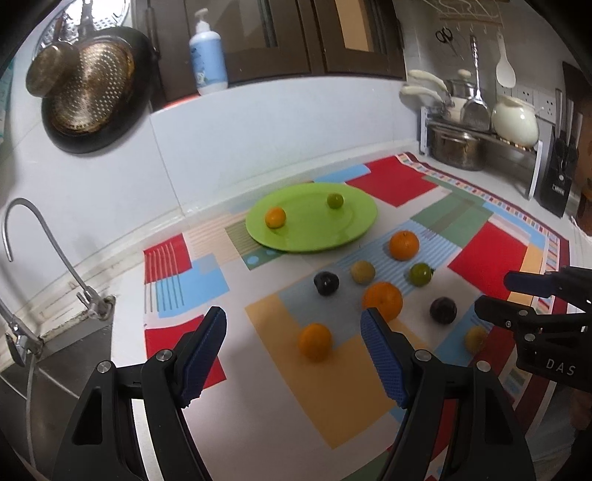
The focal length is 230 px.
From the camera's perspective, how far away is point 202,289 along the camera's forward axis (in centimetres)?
29.1

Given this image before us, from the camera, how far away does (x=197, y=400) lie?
0.552 ft

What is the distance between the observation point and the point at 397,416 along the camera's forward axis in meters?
0.14

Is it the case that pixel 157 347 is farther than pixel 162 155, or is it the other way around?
pixel 162 155

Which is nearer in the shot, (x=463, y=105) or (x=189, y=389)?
(x=189, y=389)

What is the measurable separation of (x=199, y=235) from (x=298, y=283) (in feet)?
0.72

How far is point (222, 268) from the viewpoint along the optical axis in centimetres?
32.1

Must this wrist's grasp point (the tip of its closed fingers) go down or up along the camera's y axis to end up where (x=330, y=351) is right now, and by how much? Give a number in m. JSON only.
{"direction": "down", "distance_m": 0.061}

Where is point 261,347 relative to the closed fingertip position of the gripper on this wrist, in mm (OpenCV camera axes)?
(-32, 62, 83)

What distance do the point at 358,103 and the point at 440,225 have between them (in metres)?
0.35

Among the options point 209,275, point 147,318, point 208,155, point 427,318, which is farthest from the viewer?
point 208,155

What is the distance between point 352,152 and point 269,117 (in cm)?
23.3

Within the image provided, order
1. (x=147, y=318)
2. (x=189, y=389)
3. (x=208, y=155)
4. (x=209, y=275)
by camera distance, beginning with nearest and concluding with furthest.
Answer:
(x=189, y=389) < (x=147, y=318) < (x=209, y=275) < (x=208, y=155)

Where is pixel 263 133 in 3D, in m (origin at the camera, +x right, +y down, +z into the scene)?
(-0.058, -0.227, 0.394)

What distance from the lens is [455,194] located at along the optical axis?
39.5cm

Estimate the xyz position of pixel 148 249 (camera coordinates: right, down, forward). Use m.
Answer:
(-0.273, -0.002, 0.365)

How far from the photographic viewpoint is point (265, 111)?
37.1 cm

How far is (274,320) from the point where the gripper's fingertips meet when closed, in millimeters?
117

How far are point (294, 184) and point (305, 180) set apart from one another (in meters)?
0.03

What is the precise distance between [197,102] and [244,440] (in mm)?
462

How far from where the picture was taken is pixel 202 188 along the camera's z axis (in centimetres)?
39.1

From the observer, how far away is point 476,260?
0.25 m

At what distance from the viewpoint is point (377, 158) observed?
0.54 m

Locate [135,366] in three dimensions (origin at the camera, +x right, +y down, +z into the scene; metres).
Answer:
(-0.064, 0.047, 0.067)

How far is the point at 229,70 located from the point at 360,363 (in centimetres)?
53.6

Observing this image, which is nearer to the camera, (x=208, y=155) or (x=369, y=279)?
(x=369, y=279)

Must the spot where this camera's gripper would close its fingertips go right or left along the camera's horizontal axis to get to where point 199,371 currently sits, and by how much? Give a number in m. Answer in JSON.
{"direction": "left", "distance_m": 0.036}
